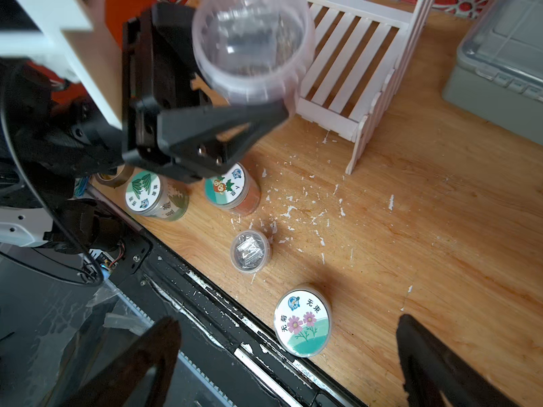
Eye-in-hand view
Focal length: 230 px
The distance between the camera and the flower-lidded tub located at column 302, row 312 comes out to 32.4 cm.
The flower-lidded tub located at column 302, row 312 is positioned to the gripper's right.
